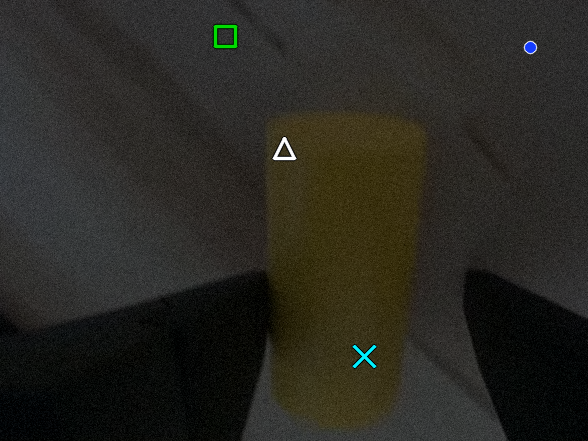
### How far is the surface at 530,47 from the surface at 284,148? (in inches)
It comes to 1.9 in.

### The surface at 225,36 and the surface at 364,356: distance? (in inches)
~2.9 in

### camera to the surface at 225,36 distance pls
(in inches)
Estimated at 4.0 in.

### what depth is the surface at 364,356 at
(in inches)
About 4.0 in from the camera.

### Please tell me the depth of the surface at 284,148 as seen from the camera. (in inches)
I'd estimate 3.5 in.

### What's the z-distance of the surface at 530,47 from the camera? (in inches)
Depth: 3.4 in.

